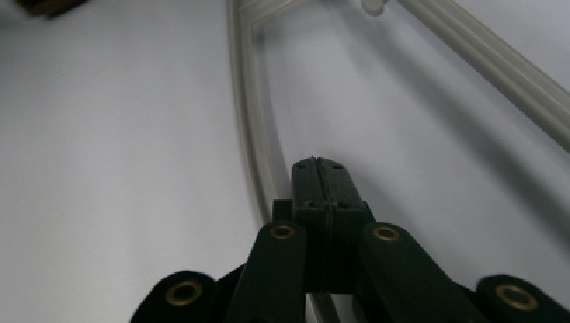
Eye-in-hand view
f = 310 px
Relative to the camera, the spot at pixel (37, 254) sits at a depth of five inches.
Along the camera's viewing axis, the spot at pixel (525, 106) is four inches out.
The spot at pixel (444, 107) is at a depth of five inches.
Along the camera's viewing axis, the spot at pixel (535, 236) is four inches out.
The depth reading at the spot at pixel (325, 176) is three inches.
